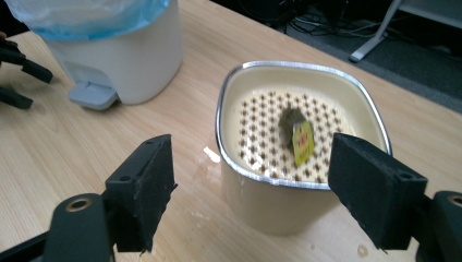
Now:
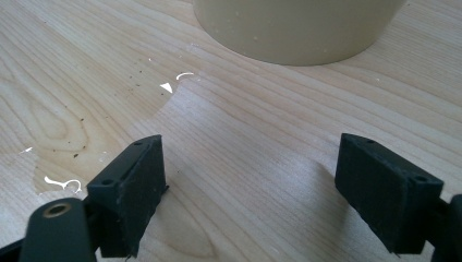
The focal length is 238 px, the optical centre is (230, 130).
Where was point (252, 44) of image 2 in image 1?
[249, 223]
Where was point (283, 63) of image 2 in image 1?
[264, 232]
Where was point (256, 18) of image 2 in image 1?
[251, 218]
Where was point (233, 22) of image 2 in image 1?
[240, 213]
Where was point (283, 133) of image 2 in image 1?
out of view
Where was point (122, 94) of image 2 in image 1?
[182, 243]
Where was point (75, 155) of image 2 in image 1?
out of view
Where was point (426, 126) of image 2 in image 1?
out of view
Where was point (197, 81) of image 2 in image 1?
[219, 239]
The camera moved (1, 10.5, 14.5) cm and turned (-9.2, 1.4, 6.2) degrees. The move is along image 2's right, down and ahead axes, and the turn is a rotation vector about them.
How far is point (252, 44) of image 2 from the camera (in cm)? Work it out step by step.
Same point in image 1: (249, 223)
Lens distortion: small
Corrected for the turn = (249, 223) rotated by (9.2, -1.4, -6.2) degrees = (250, 179)
Parallax in y = 179 - 44 = 135 px
Pixels from centre = 179 - 130 = 49 px
Depth = (focal length * move down - pixels from centre * move ahead) / parallax = (238 * 10.5 - 49 * 14.5) / 135 = (2499 - 710.5) / 135 = 1788.5 / 135 = 13.2 cm
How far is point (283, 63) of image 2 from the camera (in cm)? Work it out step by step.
Same point in image 1: (264, 232)
Lens distortion: small
Corrected for the turn = (264, 232) rotated by (9.2, -1.4, -6.2) degrees = (265, 185)
Parallax in y = 185 - 63 = 122 px
Pixels from centre = 185 - 130 = 55 px
Depth = (focal length * move down - pixels from centre * move ahead) / parallax = (238 * 10.5 - 55 * 14.5) / 122 = (2499 - 797.5) / 122 = 1701.5 / 122 = 13.9 cm
